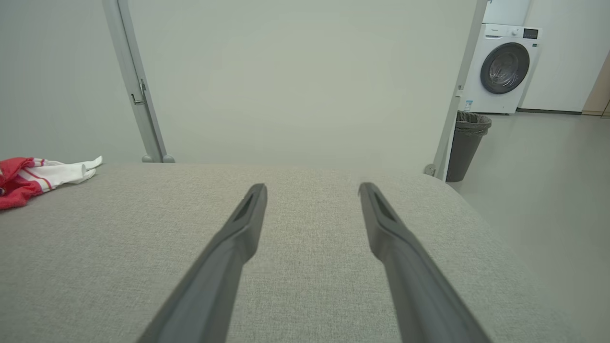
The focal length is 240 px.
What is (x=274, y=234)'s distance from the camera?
29.2 centimetres

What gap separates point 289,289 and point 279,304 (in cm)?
1.7

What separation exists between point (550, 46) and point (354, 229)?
11.567ft

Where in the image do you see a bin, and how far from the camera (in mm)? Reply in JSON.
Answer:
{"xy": [471, 143], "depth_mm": 1117}

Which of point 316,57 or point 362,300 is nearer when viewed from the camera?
point 362,300

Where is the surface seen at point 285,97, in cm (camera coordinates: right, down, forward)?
(-5.7, -22.4, 71.5)

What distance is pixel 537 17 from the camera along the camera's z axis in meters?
2.256

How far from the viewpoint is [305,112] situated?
2.410 feet

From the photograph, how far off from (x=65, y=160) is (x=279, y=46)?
2.870ft

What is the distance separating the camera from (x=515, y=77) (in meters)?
2.524

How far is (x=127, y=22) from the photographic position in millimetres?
630

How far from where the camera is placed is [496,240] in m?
0.314

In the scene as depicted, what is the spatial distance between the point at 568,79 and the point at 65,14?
3.885m

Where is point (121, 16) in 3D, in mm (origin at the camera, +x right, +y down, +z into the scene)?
(-502, -425, 623)

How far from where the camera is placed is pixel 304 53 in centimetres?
65.8

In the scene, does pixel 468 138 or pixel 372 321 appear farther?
pixel 468 138

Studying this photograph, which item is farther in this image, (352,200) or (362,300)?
(352,200)

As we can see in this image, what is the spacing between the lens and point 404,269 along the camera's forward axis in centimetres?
6.8
